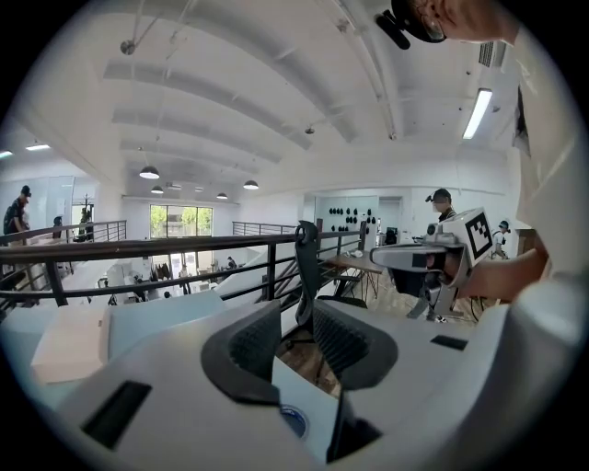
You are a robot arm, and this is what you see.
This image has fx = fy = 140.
Q: How do the spot at pixel <380, 172> and the spot at pixel <240, 225> compare, which is closer to the camera?
A: spot at pixel <380, 172>
Q: How far is the spot at pixel <274, 126> from me, looking through this camera (metres)? Round it. Leave out the unit.
A: 3.1
Q: Let me know the depth of the spot at pixel <285, 183>. Report lengths in metres. Round it. Leave out the unit.
A: 4.9
